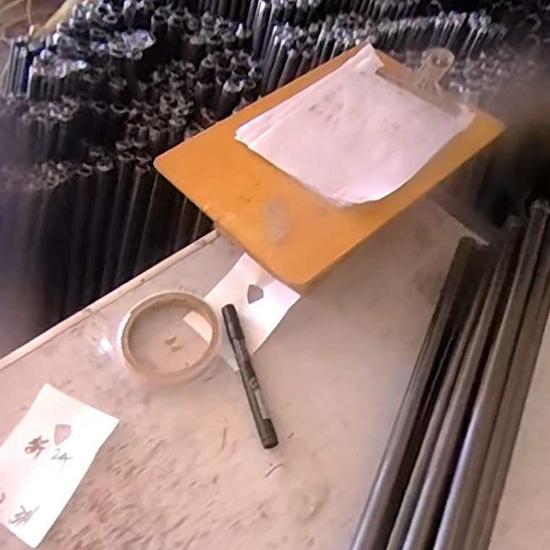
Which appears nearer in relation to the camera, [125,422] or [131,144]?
[125,422]

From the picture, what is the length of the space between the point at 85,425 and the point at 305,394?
7.51 inches

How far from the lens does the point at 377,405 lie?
475mm

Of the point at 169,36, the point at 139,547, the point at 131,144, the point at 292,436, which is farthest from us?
the point at 169,36

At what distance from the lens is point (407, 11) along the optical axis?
2.622 feet

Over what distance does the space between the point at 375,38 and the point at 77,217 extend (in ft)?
1.62

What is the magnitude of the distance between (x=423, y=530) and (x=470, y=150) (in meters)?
0.33

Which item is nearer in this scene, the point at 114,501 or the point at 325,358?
the point at 114,501

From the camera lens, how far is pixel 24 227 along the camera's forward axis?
0.77 metres

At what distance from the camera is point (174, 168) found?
0.49 m

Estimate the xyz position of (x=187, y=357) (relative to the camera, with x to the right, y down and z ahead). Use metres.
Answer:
(-0.081, 0.077, 0.505)

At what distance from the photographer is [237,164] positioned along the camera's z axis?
0.49m

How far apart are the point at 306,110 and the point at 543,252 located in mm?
255

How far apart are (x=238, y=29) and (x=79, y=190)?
0.38 m

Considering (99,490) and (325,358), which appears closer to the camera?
(99,490)

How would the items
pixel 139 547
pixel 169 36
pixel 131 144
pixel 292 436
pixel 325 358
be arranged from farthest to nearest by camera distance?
pixel 169 36 → pixel 131 144 → pixel 325 358 → pixel 292 436 → pixel 139 547

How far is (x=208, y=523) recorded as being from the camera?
421mm

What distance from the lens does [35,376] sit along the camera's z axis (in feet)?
1.60

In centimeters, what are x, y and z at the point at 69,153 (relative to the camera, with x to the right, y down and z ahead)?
(-29.5, -17.5, 77.8)

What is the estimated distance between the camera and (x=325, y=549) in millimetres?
409

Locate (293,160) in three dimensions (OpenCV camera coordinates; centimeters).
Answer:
(1.7, -10.5, 49.4)

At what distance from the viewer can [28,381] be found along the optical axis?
48.4cm

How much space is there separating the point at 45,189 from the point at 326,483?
52.5 cm
